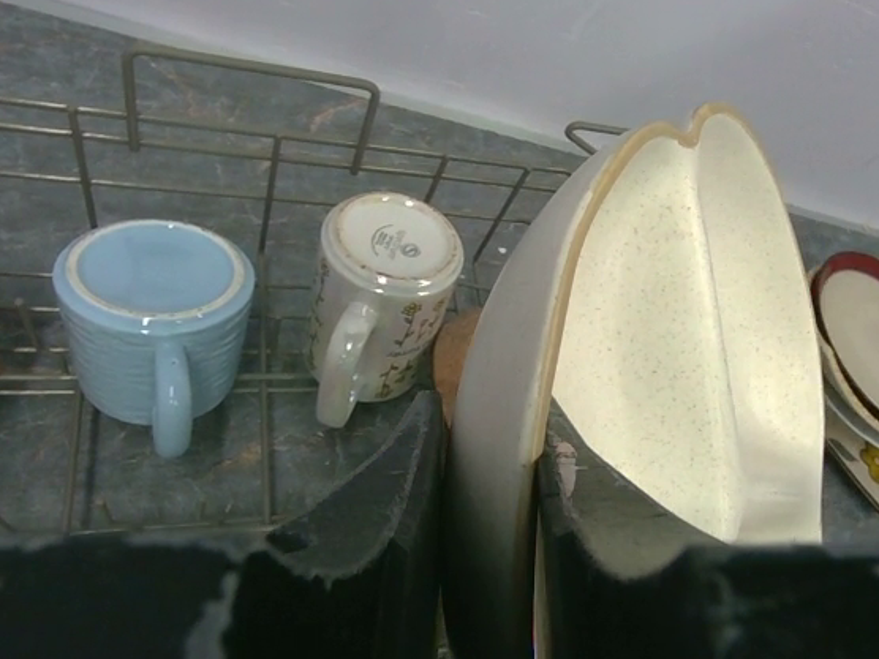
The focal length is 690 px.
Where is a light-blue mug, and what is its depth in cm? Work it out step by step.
Location: (154, 280)
Edges: (64, 251), (232, 376)
Size in pixels = √((232 - 64)² + (376 - 251)²) = 209 px
True size ≈ 11.1 cm
Depth = focal length · true size / size in pixels = 690 · 11.1 / 209 = 36.6 cm
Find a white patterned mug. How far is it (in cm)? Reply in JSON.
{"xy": [391, 248], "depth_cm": 40.6}
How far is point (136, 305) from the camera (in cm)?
35.5
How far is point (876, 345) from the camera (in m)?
0.667
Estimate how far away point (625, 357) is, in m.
0.166
